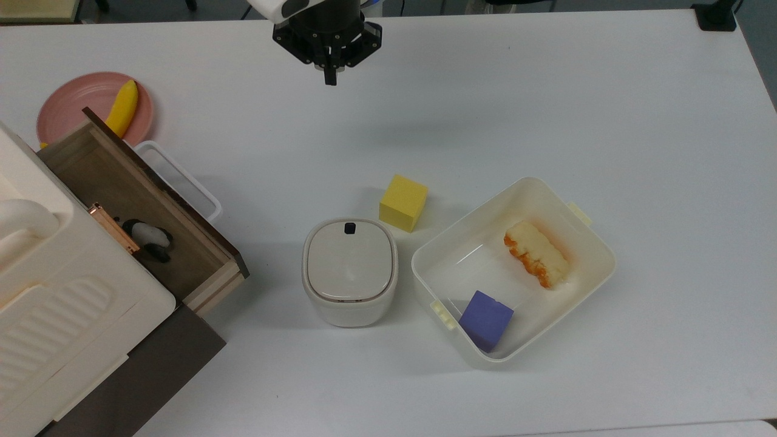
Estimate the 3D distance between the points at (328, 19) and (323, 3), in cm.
2.3
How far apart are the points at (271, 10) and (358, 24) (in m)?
0.136
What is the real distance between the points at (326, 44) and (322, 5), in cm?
9.4
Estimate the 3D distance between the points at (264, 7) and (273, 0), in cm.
1.0
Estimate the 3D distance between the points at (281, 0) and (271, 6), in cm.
1.1
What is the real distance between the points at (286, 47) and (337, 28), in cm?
9.1
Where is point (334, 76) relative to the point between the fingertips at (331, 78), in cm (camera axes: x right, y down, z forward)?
0.6, 0.3, -2.3
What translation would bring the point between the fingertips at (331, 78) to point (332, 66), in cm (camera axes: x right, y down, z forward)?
0.5, -0.4, -4.2
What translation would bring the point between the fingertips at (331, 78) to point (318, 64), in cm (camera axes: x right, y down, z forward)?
-1.1, -0.6, -4.6
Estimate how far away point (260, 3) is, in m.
0.487
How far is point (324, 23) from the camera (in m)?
0.558
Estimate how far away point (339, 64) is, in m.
0.658
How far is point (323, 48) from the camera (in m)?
0.637
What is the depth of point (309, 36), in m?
0.603
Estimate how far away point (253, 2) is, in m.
0.493
